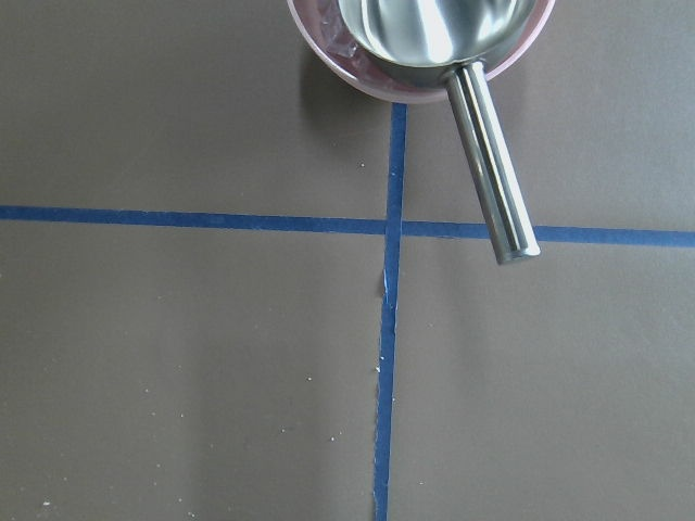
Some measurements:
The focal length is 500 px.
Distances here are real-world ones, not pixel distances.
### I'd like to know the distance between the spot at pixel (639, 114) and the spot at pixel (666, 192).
0.054 meters

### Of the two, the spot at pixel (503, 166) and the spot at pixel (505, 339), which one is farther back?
the spot at pixel (505, 339)

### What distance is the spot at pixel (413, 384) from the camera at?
0.334 meters

